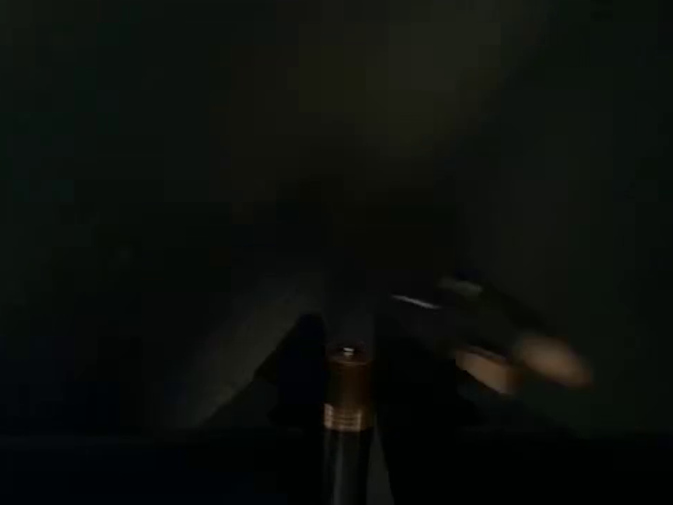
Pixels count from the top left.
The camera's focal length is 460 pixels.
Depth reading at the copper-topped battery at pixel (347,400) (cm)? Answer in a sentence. It's 9.9 centimeters away.
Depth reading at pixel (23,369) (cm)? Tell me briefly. 17.5 centimeters from the camera.
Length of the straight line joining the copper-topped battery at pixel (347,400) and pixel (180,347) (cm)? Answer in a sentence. It's about 10.1 centimeters.
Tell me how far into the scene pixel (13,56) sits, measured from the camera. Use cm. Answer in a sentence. I'd say 15.5 centimeters.
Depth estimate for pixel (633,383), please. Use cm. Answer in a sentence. Pixel (633,383) sits about 18.9 centimeters away.
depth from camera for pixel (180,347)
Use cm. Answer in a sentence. Its depth is about 17.7 centimeters.
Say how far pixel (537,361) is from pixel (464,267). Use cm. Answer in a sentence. I'd say 4.9 centimeters.
